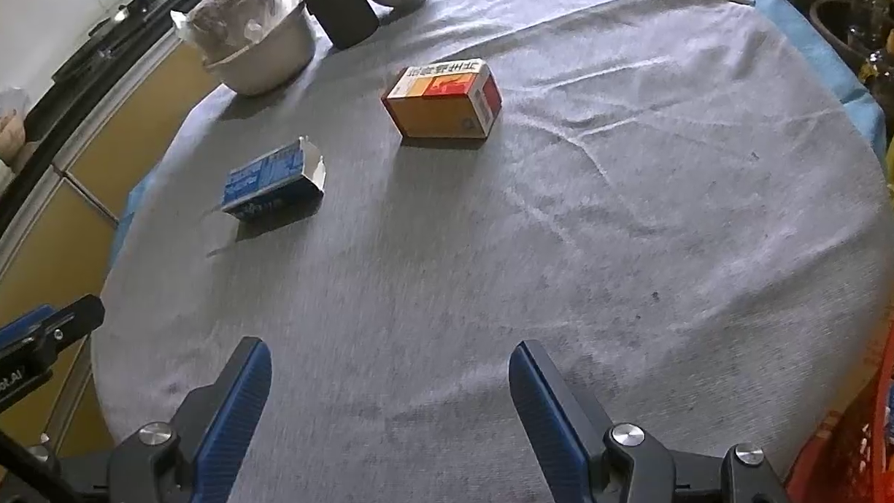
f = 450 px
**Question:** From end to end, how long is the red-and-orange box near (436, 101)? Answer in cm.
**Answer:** 9.8

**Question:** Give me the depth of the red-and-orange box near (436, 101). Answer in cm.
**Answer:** 33.9

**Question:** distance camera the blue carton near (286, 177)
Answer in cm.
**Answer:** 37.3

